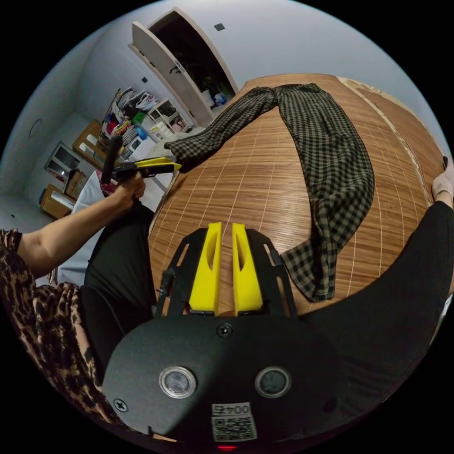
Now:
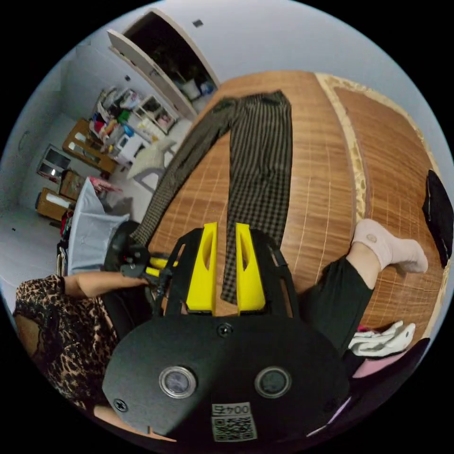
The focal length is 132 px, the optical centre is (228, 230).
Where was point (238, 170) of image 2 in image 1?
[303, 134]
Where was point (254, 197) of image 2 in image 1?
[338, 160]
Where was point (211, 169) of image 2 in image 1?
[264, 135]
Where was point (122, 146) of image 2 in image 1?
[134, 148]
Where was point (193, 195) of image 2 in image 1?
[242, 160]
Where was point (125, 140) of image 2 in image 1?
[137, 142]
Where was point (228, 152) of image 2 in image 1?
[282, 122]
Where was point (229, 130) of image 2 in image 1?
[274, 107]
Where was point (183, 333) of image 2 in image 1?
on the gripper
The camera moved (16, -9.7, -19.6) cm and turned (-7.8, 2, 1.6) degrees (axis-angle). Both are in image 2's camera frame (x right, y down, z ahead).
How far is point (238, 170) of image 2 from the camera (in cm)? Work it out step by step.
In image 1: (303, 134)
Lens distortion: too large to triangulate
Depth: about 44.2 cm
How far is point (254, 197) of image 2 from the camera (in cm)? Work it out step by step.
In image 1: (338, 160)
Lens distortion: too large to triangulate
Depth: about 39.7 cm
